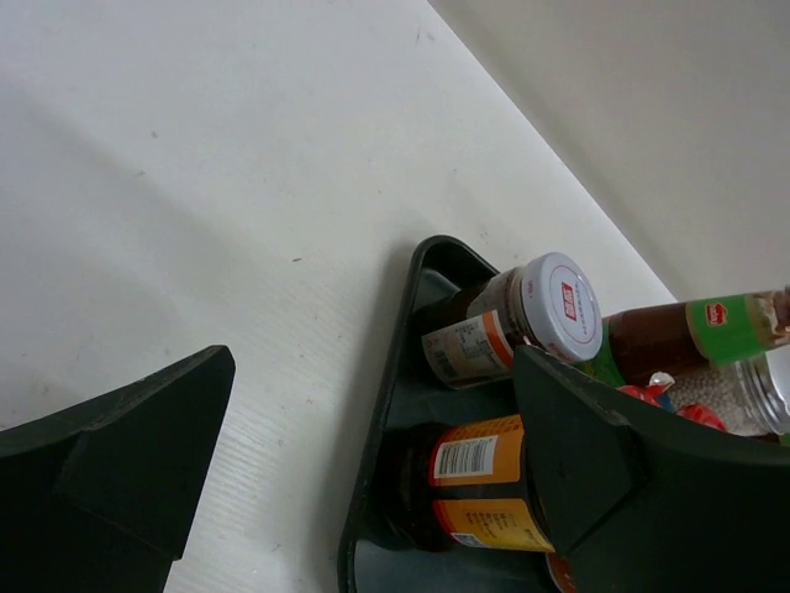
distance from fingertips to the white-capped jar @ (538, 303)?

0.126 m in a straight line.

